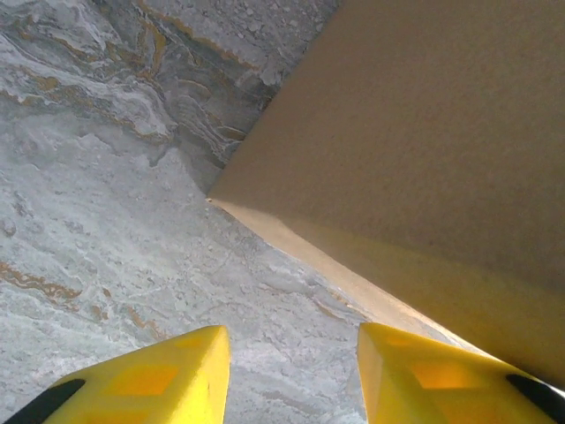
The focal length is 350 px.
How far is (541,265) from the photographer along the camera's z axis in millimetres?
53

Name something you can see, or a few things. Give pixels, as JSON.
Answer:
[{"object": "box wall", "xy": [424, 177]}]

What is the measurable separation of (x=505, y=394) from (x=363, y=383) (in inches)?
1.46

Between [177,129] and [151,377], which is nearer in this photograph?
[151,377]

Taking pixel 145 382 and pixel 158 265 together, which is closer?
pixel 145 382

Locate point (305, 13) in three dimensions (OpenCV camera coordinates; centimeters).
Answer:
(1.0, -10.8, 18.6)

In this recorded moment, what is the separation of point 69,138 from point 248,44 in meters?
0.095

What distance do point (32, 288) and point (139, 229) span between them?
0.050m

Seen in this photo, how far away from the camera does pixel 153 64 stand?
6.24 inches

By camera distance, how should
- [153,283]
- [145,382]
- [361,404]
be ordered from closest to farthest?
[145,382] → [153,283] → [361,404]

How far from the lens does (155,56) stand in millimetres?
159

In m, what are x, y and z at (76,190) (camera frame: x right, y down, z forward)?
(-0.092, -0.010, 0.150)

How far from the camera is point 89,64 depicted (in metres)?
0.148

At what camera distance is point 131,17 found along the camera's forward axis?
6.03 inches

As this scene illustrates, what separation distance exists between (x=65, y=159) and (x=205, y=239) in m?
0.071

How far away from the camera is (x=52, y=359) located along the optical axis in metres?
0.152

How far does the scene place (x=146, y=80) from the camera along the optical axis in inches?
6.22

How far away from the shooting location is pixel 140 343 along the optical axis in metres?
0.167
